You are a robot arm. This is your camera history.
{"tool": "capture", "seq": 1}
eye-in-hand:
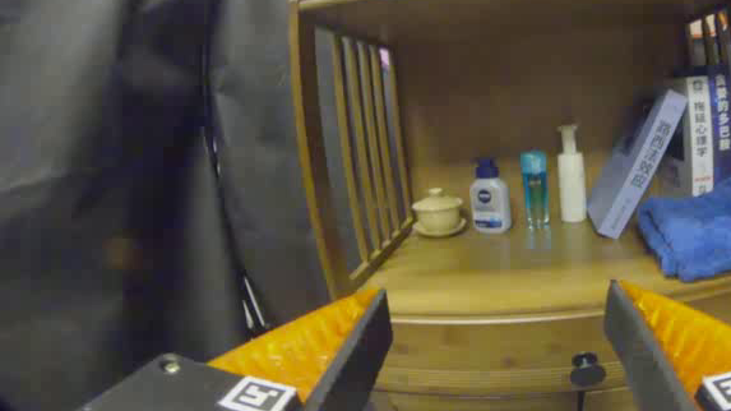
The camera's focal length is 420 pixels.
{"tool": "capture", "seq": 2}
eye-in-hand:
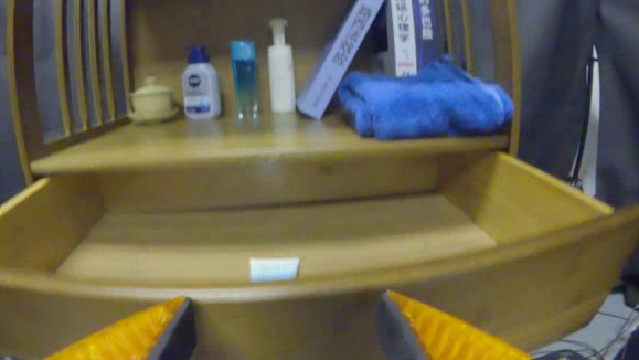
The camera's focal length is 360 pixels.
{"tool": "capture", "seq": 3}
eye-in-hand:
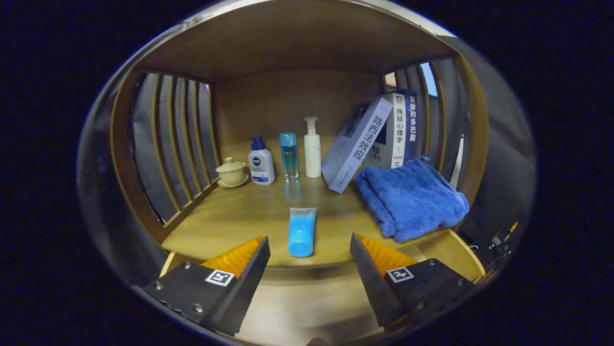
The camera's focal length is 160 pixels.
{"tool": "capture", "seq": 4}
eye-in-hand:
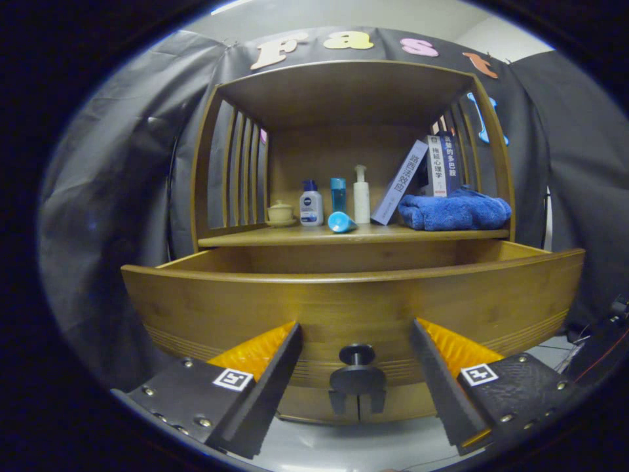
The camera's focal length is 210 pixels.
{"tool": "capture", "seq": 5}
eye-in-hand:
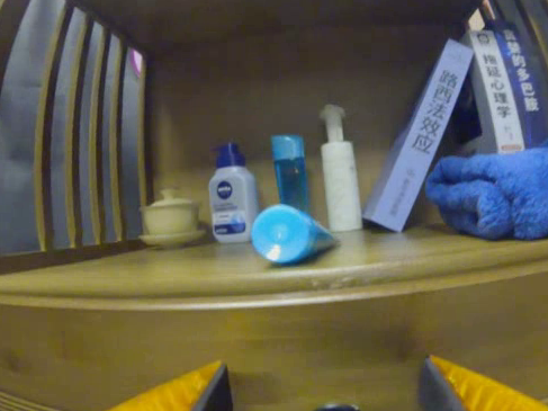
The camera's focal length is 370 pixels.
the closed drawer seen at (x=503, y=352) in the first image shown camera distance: 447 mm
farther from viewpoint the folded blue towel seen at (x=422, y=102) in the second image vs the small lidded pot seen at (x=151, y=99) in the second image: The small lidded pot
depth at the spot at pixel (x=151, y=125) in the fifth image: 592 mm
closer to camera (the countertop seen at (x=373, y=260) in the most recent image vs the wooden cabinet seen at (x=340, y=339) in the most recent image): The wooden cabinet
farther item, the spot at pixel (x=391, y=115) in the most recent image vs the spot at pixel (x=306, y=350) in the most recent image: The spot at pixel (x=391, y=115) in the most recent image
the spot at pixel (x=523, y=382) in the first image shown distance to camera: 453 mm
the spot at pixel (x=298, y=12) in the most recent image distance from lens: 493 mm
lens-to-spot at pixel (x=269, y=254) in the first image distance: 915 mm
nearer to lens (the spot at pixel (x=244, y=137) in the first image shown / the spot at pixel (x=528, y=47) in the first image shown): The spot at pixel (x=528, y=47) in the first image shown
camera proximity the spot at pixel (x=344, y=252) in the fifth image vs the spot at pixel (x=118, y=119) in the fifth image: The spot at pixel (x=344, y=252) in the fifth image
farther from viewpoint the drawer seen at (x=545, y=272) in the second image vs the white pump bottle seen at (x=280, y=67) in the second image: The white pump bottle
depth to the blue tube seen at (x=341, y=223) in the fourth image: 315 mm
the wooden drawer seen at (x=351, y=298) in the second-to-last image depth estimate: 144 mm
